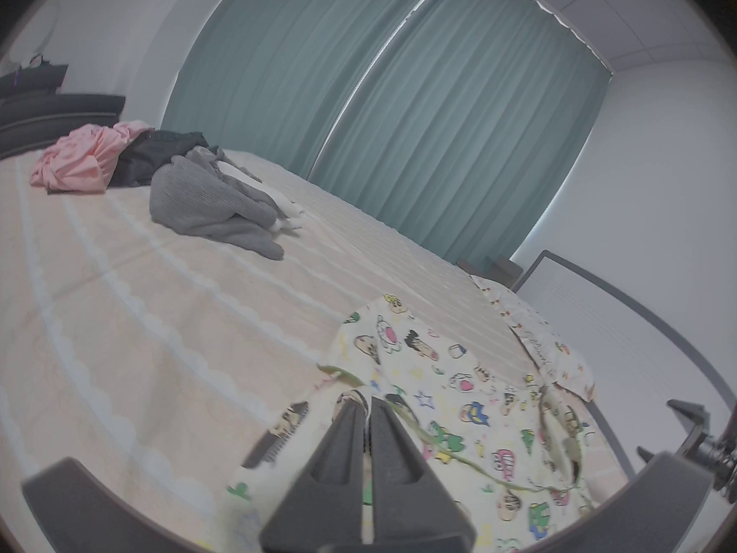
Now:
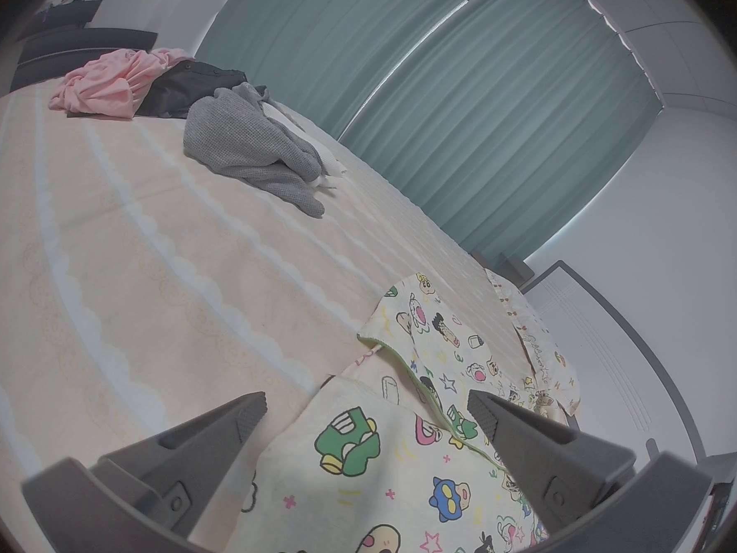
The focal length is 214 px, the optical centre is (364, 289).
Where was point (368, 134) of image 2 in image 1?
[336, 166]
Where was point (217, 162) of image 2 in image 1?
[180, 224]
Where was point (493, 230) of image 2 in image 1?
[473, 236]
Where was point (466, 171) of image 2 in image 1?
[435, 185]
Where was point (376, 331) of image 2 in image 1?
[333, 358]
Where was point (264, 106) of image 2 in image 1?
[219, 165]
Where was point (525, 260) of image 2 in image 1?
[511, 258]
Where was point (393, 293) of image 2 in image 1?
[354, 318]
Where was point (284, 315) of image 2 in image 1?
[240, 354]
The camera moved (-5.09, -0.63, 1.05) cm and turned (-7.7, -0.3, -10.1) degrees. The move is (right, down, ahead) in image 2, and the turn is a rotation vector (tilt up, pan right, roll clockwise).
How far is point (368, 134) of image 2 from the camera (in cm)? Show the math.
Same point in image 1: (336, 166)
Lens distortion: too large to triangulate
Depth by eye ≈ 121.5 cm
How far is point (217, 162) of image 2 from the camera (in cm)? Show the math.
Same point in image 1: (180, 224)
Lens distortion: too large to triangulate
Depth by eye ≈ 20.9 cm
